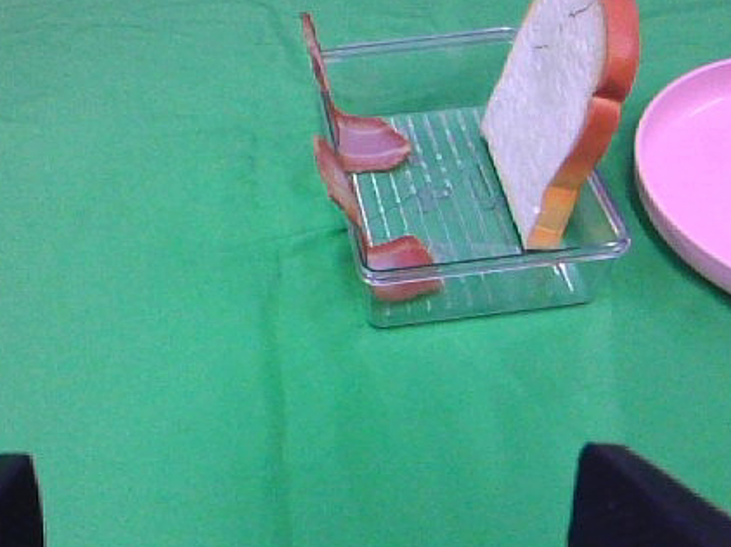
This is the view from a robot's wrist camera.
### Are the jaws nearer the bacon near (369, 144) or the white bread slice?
the white bread slice

